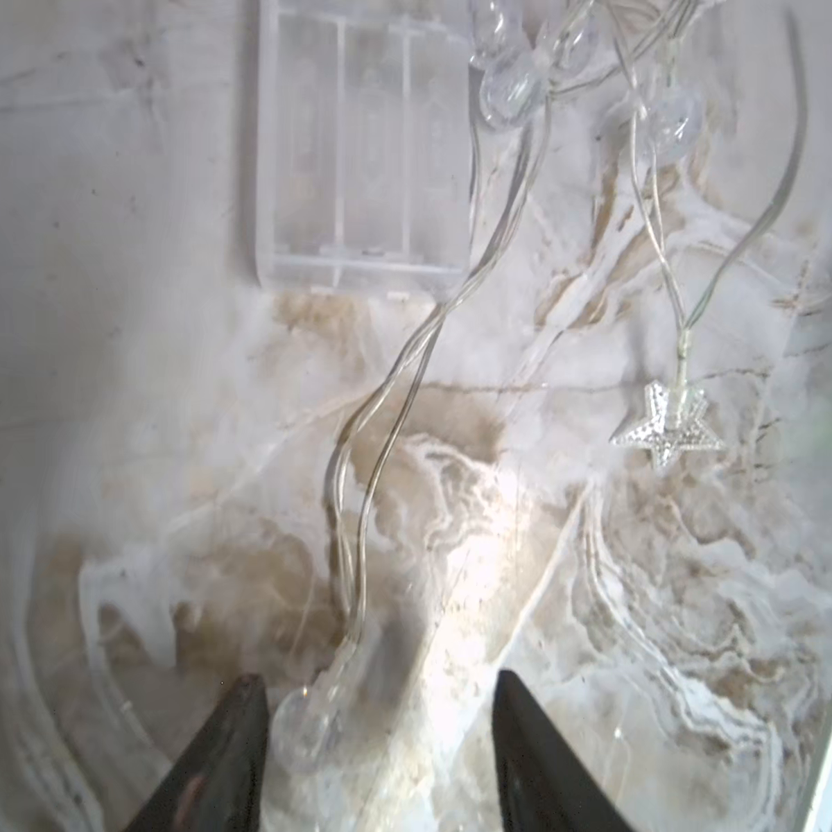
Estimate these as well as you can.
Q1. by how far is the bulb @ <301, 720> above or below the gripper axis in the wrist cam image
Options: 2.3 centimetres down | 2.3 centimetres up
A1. 2.3 centimetres down

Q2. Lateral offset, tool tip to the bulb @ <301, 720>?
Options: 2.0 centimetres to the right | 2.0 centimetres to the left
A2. 2.0 centimetres to the left

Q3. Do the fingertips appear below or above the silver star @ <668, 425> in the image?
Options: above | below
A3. below

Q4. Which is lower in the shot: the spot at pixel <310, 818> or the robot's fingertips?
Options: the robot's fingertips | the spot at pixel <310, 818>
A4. the spot at pixel <310, 818>

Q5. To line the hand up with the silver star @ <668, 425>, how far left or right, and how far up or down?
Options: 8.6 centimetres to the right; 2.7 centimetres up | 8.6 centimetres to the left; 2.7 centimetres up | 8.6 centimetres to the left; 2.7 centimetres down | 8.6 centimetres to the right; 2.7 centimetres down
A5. 8.6 centimetres to the right; 2.7 centimetres up

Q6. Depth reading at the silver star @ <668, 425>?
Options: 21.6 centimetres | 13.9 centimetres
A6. 13.9 centimetres

